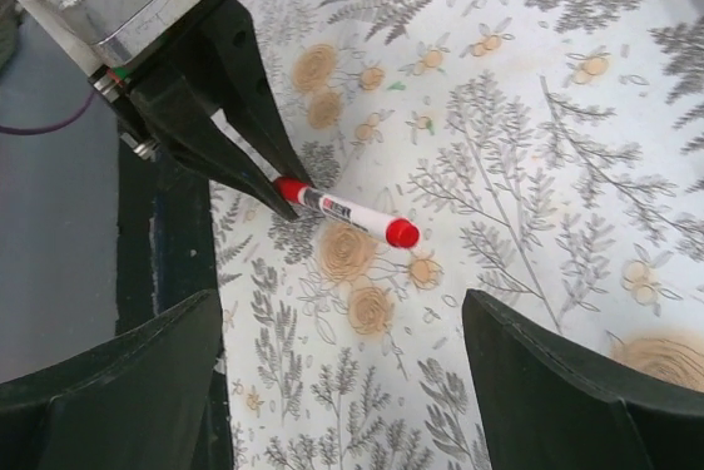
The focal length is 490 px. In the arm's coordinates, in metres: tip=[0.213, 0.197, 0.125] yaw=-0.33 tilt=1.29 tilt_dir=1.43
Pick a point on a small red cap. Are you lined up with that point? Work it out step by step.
Small red cap: pixel (402, 233)
Going straight down, the gripper lands at: (472, 349)
Offset right in the picture: about 0.011 m (measured parallel to the ground, though from here the point appears left of the landing spot)
Offset up in the picture: about 0.027 m
Picture right, in the arm's axes = (cos(yaw), sin(yaw)) = (cos(-0.33), sin(-0.33)) = (0.946, -0.324)
Picture up, in the arm's axes = (-sin(yaw), cos(yaw)) = (0.324, 0.946)
Move = offset right * picture right + offset up * picture up = 0.011 * (0.946, -0.324) + 0.027 * (0.324, 0.946) = (0.019, 0.022) m
New position = tip + move = (0.213, 0.197) + (0.019, 0.022) = (0.232, 0.219) m
Length of the move = sqrt(0.019^2 + 0.022^2) = 0.029 m
Lined up (within 0.02 m)? 0.029 >= 0.02, so no
